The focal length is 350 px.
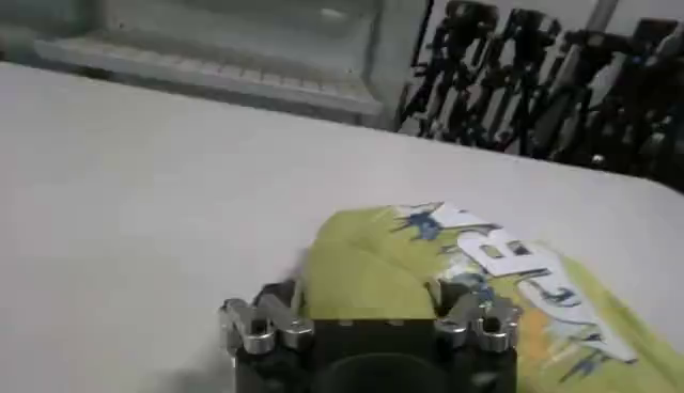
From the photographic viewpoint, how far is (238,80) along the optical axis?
0.95m

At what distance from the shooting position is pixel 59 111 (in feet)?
1.36

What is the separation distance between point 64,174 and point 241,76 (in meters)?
0.77

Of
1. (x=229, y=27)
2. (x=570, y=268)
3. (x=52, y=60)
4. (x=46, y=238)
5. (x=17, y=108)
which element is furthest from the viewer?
(x=229, y=27)

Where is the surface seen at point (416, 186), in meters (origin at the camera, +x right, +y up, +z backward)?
(0.092, 0.019, -0.445)

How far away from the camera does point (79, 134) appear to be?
377mm

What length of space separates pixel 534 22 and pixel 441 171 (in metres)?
0.97

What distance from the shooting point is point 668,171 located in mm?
1091

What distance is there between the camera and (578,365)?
207mm

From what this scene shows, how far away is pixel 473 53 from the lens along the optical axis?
1.08m

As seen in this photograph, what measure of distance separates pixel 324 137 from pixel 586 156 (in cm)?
119.7

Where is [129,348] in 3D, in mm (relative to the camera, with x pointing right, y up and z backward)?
(-111, -77, -182)

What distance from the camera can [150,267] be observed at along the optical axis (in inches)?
9.22

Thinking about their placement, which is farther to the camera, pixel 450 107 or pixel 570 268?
pixel 450 107

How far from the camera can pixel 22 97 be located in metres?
0.42

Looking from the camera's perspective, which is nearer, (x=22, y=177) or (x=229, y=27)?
(x=22, y=177)

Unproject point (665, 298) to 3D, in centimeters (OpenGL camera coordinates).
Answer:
(31.1, -9.4, -33.9)

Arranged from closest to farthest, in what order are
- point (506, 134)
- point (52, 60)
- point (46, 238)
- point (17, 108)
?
point (46, 238) < point (17, 108) < point (52, 60) < point (506, 134)

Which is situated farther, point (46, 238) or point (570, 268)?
point (570, 268)

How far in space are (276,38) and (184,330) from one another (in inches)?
49.71

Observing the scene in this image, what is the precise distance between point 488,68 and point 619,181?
0.67 m

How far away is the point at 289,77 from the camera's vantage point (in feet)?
3.65

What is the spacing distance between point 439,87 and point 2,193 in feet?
3.75
